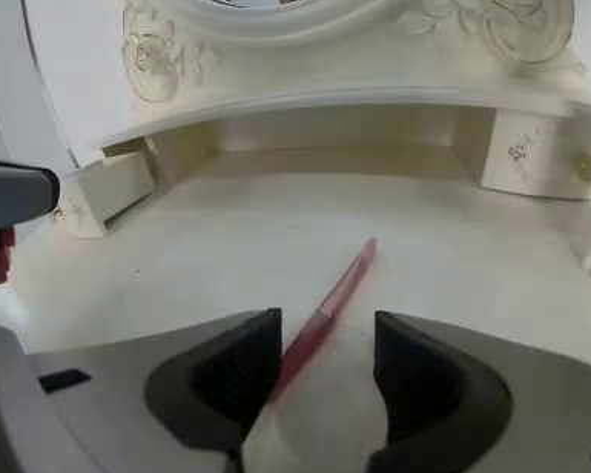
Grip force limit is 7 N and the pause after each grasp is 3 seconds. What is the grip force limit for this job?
The grip force limit is 7 N.
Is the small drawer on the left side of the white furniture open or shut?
The small drawer on the left is pulled open.
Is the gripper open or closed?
It is open.
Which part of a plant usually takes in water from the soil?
The roots
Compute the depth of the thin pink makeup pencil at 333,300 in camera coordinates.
12.4cm.
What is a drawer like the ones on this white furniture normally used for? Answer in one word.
Storage
